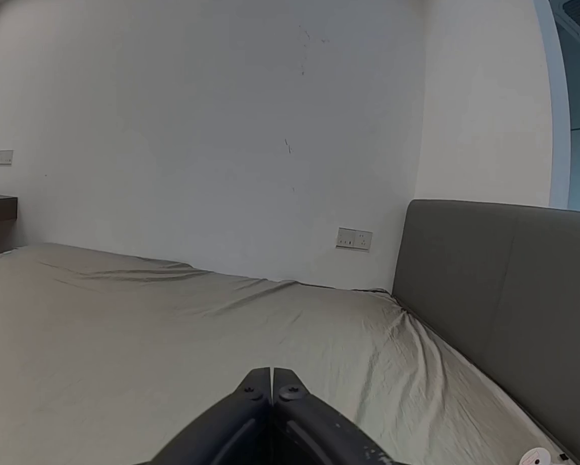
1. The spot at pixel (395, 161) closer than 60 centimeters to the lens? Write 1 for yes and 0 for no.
0
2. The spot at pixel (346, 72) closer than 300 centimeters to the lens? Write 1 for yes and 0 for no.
1
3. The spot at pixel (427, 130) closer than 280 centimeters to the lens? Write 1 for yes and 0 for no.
1
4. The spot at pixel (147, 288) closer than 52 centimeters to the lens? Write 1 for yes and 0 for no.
0
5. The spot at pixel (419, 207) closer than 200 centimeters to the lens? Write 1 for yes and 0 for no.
1
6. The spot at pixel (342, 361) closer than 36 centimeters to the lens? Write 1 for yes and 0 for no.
0
